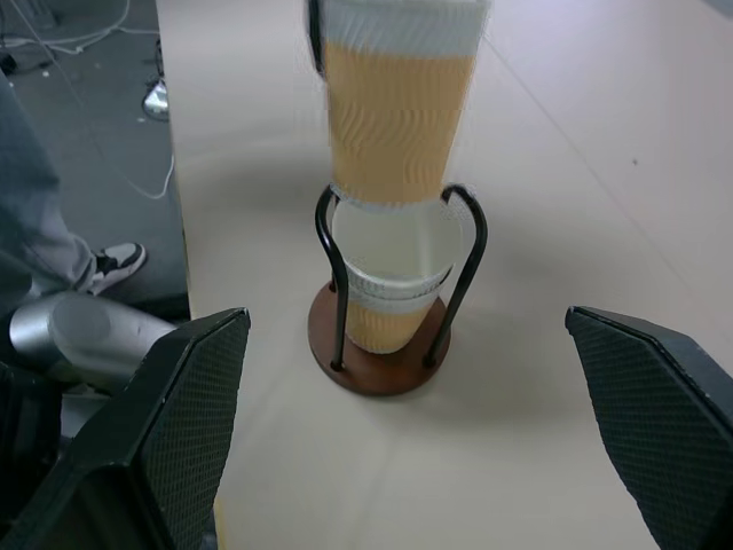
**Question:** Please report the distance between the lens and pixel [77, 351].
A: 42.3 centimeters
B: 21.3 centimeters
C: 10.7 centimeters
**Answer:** A

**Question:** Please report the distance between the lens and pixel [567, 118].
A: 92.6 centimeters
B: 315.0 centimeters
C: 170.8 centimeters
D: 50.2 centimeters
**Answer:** D

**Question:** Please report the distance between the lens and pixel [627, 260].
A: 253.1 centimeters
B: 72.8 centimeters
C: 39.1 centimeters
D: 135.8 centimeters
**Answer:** C

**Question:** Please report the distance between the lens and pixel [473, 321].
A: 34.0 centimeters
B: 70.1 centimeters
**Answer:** A

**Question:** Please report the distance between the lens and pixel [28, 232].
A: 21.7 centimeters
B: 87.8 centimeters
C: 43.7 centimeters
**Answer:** B

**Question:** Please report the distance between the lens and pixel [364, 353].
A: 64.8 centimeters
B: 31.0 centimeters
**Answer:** B

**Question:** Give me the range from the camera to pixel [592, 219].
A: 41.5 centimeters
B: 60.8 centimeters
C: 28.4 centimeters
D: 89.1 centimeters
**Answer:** A

